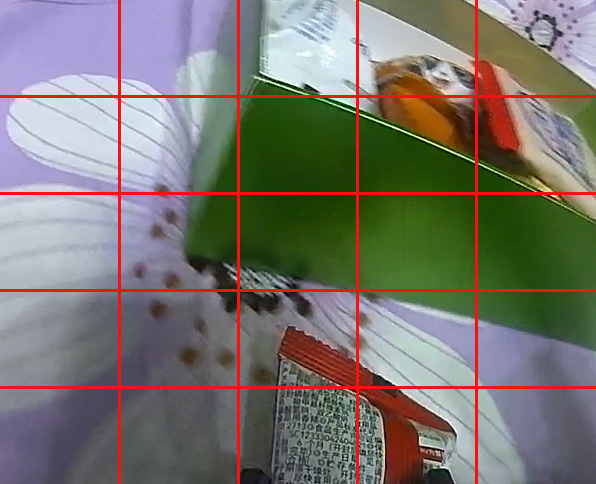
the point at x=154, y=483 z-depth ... 12 centimetres.
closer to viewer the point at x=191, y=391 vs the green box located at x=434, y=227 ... The point at x=191, y=391.
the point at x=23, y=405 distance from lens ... 11 centimetres.
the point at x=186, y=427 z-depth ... 13 centimetres.
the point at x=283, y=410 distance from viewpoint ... 12 centimetres.
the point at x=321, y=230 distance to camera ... 16 centimetres.
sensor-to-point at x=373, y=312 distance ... 19 centimetres.
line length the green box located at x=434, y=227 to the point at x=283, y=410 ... 8 centimetres.
